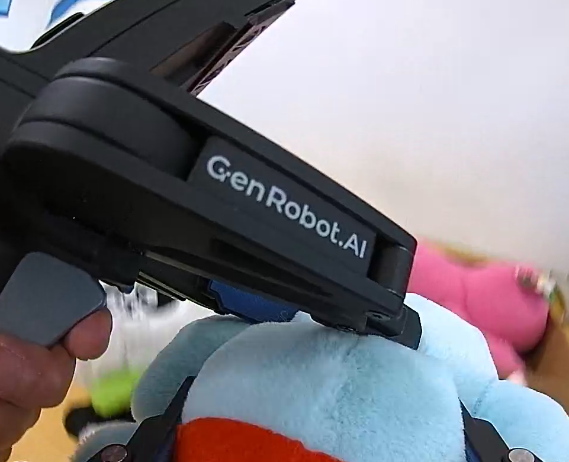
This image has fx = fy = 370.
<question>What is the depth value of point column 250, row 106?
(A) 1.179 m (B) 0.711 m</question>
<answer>A</answer>
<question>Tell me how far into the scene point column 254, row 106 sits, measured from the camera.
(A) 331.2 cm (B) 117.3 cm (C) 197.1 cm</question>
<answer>B</answer>
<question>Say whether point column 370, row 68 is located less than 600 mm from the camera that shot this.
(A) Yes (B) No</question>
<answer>B</answer>
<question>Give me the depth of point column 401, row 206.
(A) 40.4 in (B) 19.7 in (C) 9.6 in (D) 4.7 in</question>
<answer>A</answer>
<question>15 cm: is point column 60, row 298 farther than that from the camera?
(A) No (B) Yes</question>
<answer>A</answer>
